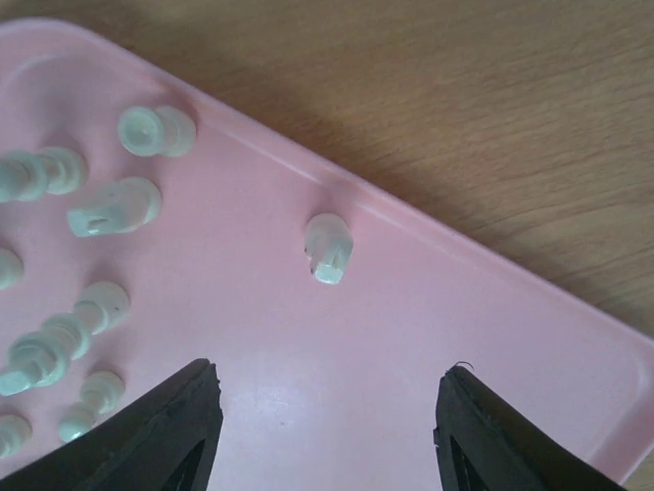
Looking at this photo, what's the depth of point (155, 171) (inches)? 5.7
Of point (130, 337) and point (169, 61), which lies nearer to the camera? point (169, 61)
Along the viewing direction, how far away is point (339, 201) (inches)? 6.0
